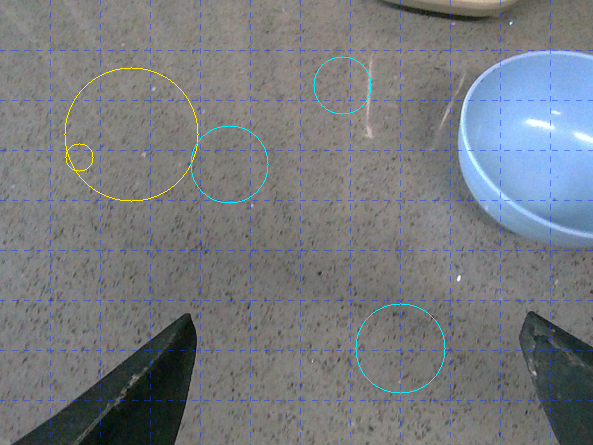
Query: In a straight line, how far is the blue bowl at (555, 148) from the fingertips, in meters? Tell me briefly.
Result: The distance separating the blue bowl at (555, 148) from the fingertips is 0.264m.
